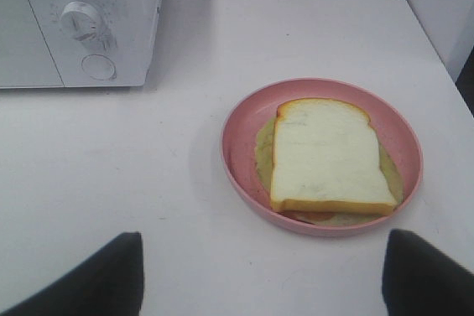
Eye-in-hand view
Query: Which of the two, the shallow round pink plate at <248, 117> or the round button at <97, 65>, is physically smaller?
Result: the round button
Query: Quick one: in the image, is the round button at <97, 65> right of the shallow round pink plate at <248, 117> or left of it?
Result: left
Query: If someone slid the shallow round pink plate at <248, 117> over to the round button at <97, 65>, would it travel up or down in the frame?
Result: up
